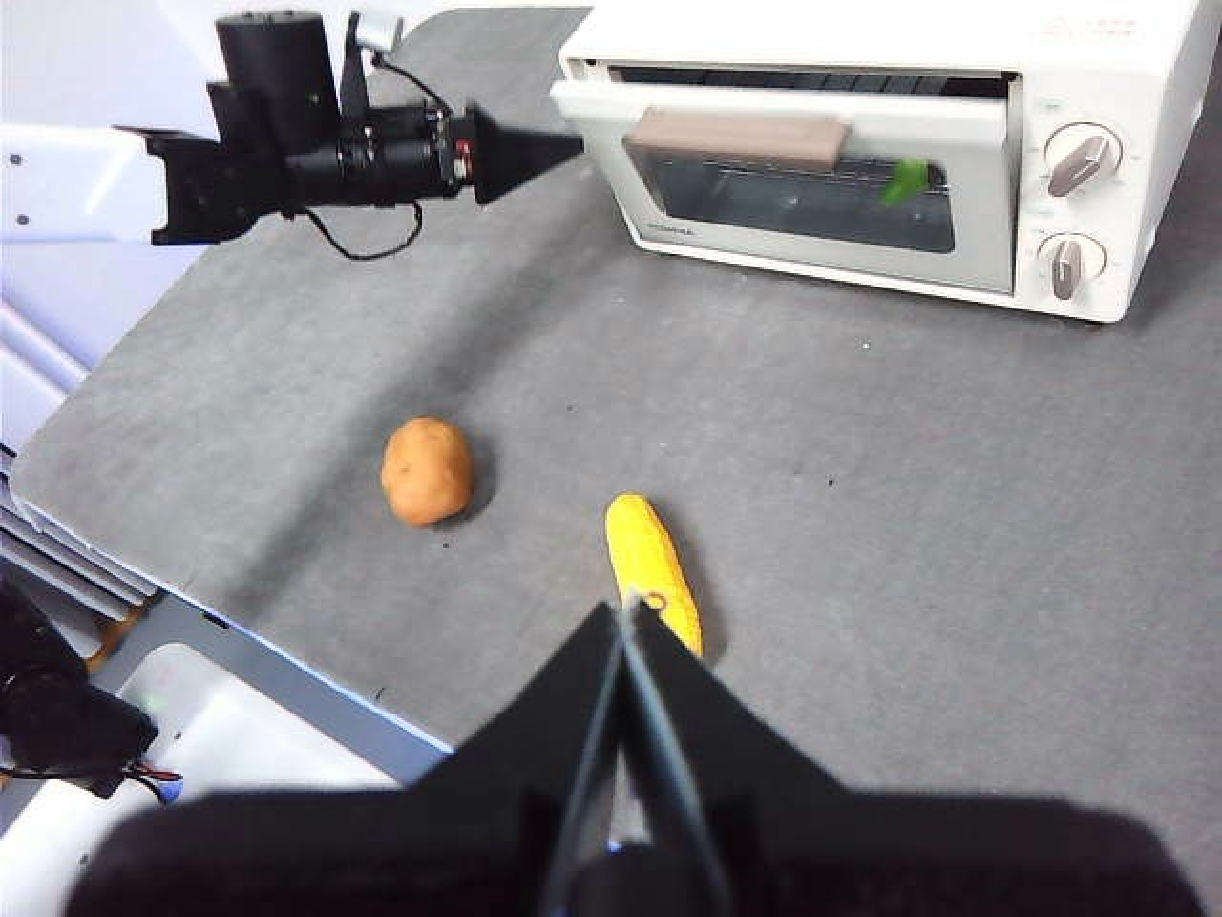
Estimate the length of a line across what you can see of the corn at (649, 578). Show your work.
Physical size ~ 3.8 cm
Opposite edges: (619, 589), (678, 568)
Apparent size = sqrt((678 - 619)**2 + (589 - 568)**2) = 63 px
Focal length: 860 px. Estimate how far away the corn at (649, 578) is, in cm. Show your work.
Distance from the camera = focal length * physical size / apparent size = 860 * 3.8 / 63 = 51.9 cm
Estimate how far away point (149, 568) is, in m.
0.710
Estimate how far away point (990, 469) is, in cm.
53.1
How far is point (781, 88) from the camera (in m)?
0.520
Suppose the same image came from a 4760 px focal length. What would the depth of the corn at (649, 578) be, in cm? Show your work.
Distance from the camera = focal length * physical size / apparent size = 4760 * 3.8 / 63 = 287.1 cm
